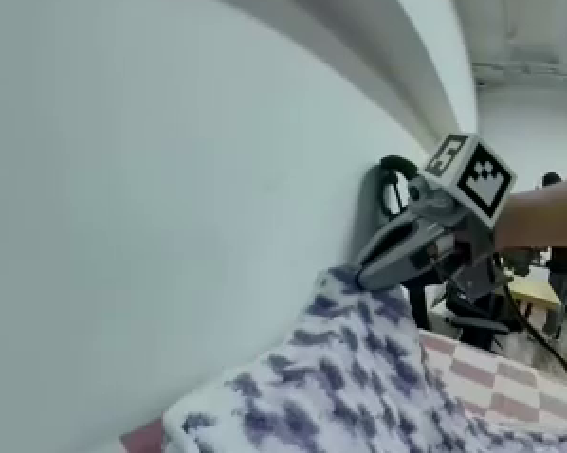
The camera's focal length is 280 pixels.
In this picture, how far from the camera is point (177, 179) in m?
0.359 m
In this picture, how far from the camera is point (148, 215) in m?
0.323 m
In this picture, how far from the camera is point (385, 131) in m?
1.008 m
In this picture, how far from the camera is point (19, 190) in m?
0.205 m
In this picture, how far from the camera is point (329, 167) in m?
0.691 m
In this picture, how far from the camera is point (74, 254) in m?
0.247 m
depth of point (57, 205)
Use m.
0.235 m
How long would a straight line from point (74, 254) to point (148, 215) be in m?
0.102 m
